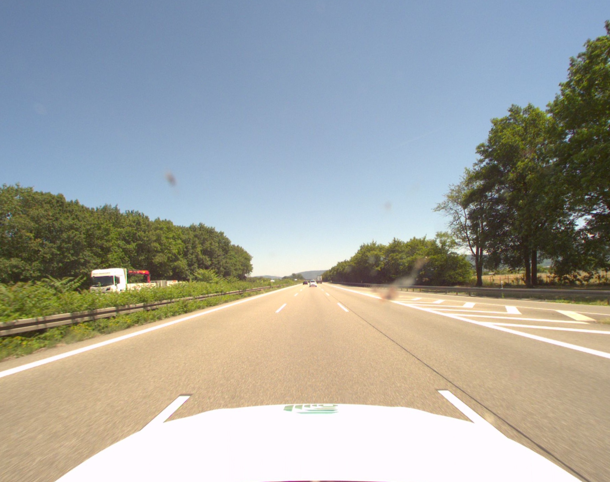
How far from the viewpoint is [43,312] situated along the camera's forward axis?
8552 millimetres

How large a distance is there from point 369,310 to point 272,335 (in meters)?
7.92

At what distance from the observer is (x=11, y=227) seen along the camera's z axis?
48924 millimetres

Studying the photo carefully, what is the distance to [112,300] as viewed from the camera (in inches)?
457

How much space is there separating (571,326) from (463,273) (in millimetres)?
48514

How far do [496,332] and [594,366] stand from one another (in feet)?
12.1

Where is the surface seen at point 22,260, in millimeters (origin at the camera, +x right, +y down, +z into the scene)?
(-41780, 3024, 49667)

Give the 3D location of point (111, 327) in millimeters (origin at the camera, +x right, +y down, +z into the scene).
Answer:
(-6208, 2764, 10537)

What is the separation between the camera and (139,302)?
1343cm

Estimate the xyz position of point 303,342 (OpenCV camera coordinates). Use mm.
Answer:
(-41, 2467, 7931)

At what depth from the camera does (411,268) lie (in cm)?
6182

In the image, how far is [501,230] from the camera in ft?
124

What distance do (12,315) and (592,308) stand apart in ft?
72.9

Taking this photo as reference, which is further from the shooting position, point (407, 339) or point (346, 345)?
point (407, 339)

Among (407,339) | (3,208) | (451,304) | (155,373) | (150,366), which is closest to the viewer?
(155,373)

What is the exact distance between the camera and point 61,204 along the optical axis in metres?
56.7

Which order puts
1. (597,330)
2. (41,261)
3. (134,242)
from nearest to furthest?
(597,330) → (41,261) → (134,242)

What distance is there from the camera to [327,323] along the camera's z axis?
1163 cm

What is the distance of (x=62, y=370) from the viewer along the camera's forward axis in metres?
5.74

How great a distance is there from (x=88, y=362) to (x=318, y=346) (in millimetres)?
4681

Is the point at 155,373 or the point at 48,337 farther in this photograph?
the point at 48,337

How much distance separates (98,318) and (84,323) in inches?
35.0

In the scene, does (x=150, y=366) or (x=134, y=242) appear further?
(x=134, y=242)
